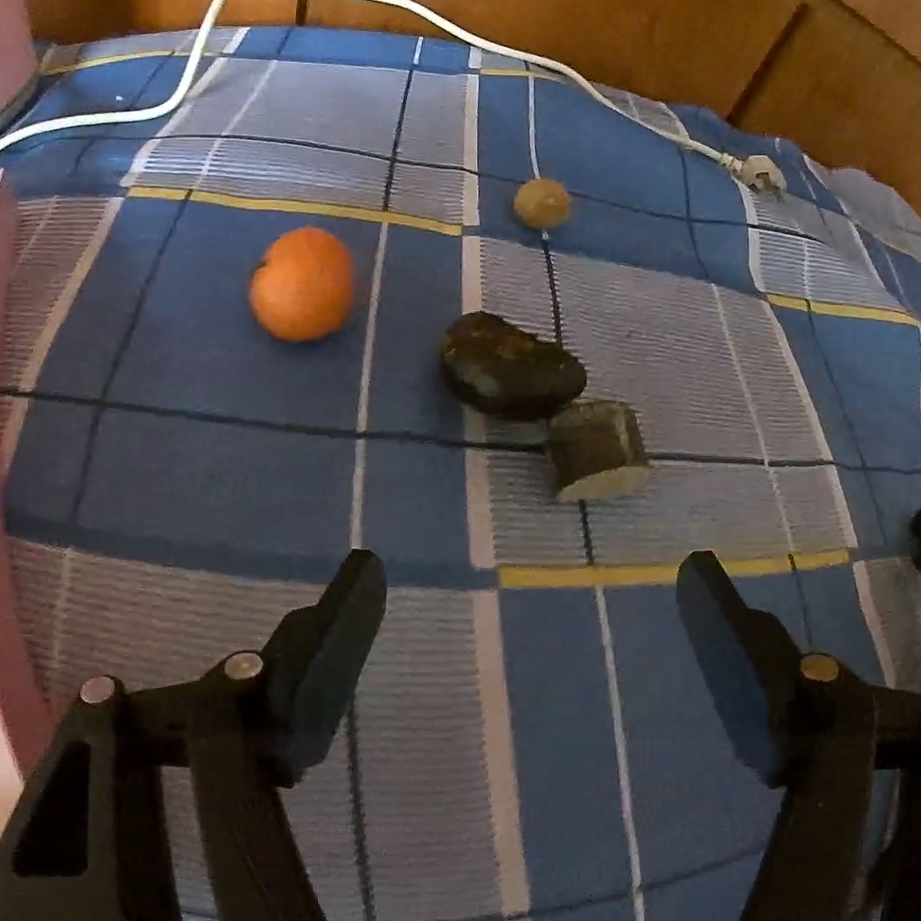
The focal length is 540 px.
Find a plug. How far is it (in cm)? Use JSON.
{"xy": [761, 178], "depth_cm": 34.0}
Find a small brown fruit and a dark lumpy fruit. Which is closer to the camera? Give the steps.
Small brown fruit: pixel (541, 202), depth ≈ 23.8 cm
Dark lumpy fruit: pixel (512, 366), depth ≈ 17.2 cm
Comparison: 17.2 < 23.8
Closer: dark lumpy fruit
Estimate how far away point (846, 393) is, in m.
0.274
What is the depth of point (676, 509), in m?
0.197
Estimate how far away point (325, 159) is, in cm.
23.2
